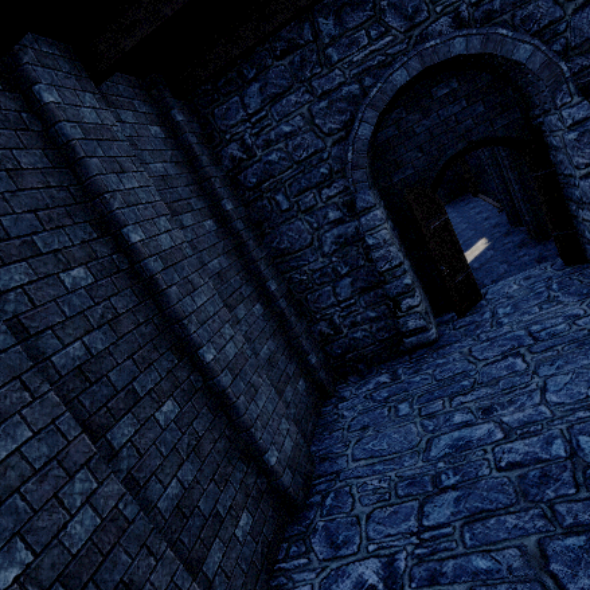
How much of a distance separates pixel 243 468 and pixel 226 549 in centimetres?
93

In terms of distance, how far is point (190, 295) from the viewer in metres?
5.03

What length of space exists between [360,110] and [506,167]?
5020mm

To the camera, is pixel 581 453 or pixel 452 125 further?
pixel 452 125

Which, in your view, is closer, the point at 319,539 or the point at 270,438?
the point at 319,539

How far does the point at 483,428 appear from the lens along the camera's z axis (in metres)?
5.00

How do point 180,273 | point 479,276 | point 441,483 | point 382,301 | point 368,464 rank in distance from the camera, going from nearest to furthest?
1. point 441,483
2. point 180,273
3. point 368,464
4. point 382,301
5. point 479,276

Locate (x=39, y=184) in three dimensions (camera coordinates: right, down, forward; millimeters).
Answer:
(-2304, -980, 4012)

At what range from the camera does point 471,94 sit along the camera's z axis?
759 cm

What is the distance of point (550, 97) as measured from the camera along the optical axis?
6.24 meters

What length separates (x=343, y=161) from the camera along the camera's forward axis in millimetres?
7142

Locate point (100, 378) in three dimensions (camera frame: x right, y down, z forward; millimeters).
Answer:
(-1653, 720, 3646)

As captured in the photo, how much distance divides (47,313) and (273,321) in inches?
163

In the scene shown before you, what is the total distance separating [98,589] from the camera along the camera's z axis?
8.70 feet

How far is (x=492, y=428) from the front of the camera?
4914mm

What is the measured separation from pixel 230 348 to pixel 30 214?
8.25 feet

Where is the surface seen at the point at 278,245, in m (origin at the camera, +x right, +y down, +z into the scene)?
(-0.28, -0.86, 7.80)

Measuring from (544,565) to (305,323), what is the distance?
17.7 ft

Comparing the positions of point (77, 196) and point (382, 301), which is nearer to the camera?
point (77, 196)

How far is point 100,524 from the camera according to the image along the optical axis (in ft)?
9.36

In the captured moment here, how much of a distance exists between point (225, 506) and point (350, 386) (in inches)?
157

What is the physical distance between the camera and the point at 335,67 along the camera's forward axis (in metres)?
6.77

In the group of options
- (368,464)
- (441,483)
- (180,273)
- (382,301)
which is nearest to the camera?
(441,483)
